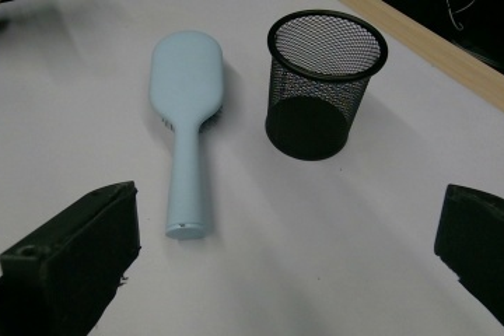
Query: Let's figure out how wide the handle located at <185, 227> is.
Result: ~0.023 m
